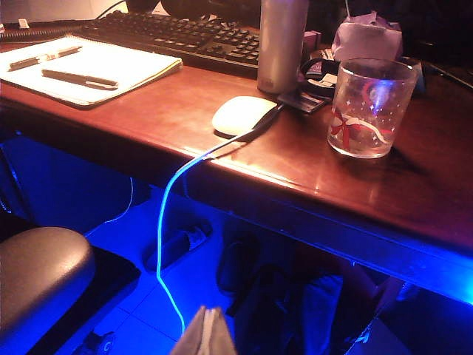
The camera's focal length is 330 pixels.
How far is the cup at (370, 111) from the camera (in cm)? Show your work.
Actual span ≈ 11.2 cm
Opposite edges: (363, 157), (380, 59)
Apparent span = √((380 - 363)² + (157 - 59)²) = 99 px
Distance from the camera = focal length · actual span / apparent span = 330 · 11.2 / 99 = 37.3 cm
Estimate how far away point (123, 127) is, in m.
0.424
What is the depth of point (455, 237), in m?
0.287
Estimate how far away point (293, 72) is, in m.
0.516
